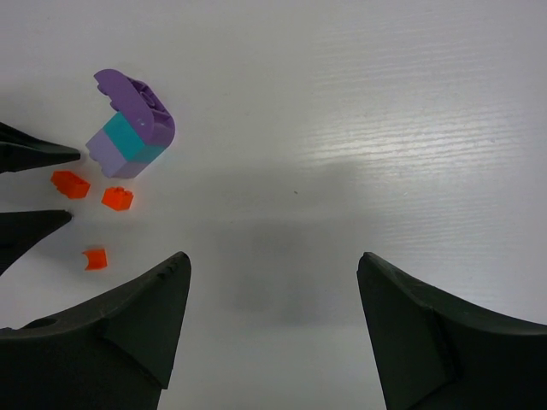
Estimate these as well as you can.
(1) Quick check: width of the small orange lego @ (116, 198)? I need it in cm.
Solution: 2.2 centimeters
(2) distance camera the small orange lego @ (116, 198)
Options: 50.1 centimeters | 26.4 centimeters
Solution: 26.4 centimeters
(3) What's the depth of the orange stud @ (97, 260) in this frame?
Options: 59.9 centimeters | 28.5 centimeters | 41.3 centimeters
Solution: 28.5 centimeters
